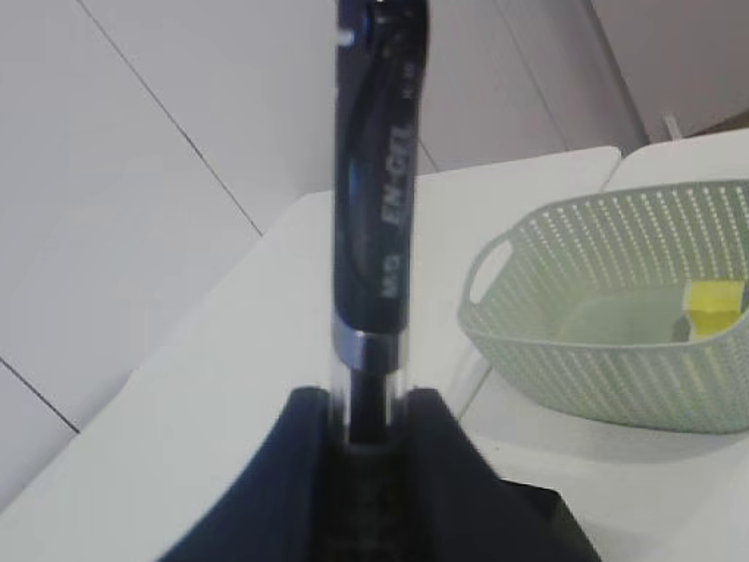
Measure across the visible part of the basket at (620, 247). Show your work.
Real size ≈ 17.1 cm
Edge pixels: (632, 190), (632, 424)
Size in pixels = 424 - 190 = 234 px
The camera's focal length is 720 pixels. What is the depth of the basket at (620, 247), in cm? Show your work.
Depth = focal length · real size / size in pixels = 720 · 17.1 / 234 = 52.6 cm
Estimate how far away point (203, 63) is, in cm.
106.9
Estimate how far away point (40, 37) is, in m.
0.921
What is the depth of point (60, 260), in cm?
94.1
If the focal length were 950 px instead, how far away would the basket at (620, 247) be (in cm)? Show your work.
Depth = focal length · real size / size in pixels = 950 · 17.1 / 234 = 69.4 cm
